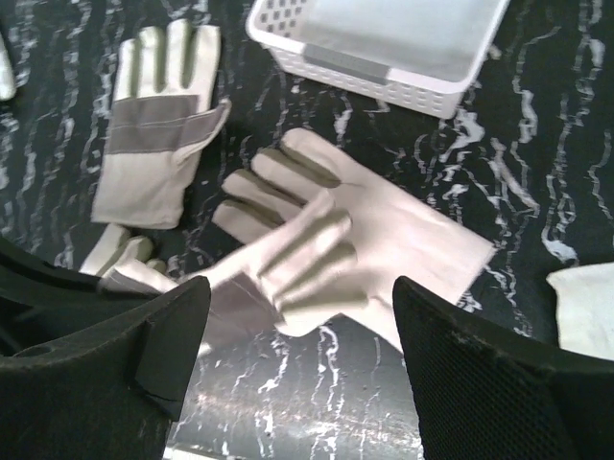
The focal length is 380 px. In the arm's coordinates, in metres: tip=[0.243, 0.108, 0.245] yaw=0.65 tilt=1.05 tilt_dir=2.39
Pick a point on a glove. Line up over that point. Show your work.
Glove: pixel (163, 125)
Where the gripper would land: (369, 291)
Gap right in the picture ≈ -0.239 m
Gap up in the picture ≈ 0.195 m
Picture right, in the arm's axes = (cos(yaw), sin(yaw)) = (cos(0.65), sin(0.65)) = (0.796, 0.605)
Picture up, in the arm's axes = (-sin(yaw), cos(yaw)) = (-0.605, 0.796)
Move = gap right · picture right + gap up · picture up = -0.239 · (0.796, 0.605) + 0.195 · (-0.605, 0.796) = (-0.308, 0.011) m
Goal = tip + move = (0.243, 0.108) + (-0.308, 0.011) = (-0.065, 0.119) m
Length of the move = √((-0.308)² + 0.011²) = 0.308 m
Already lined up (within 0.02 m)? 0.308 ≥ 0.02, so no
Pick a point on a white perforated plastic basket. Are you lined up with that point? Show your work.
White perforated plastic basket: pixel (406, 53)
Where the gripper would land: (369, 291)
Gap right in the picture ≈ 0.044 m
Gap up in the picture ≈ 0.244 m
Picture right, in the arm's axes = (cos(yaw), sin(yaw)) = (cos(0.65), sin(0.65)) = (0.796, 0.605)
Picture up, in the arm's axes = (-sin(yaw), cos(yaw)) = (-0.605, 0.796)
Move = gap right · picture right + gap up · picture up = 0.044 · (0.796, 0.605) + 0.244 · (-0.605, 0.796) = (-0.113, 0.221) m
Goal = tip + move = (0.243, 0.108) + (-0.113, 0.221) = (0.130, 0.329) m
Length of the move = √((-0.113)² + 0.221²) = 0.248 m
Lined up (within 0.02 m)? 0.248 ≥ 0.02, so no
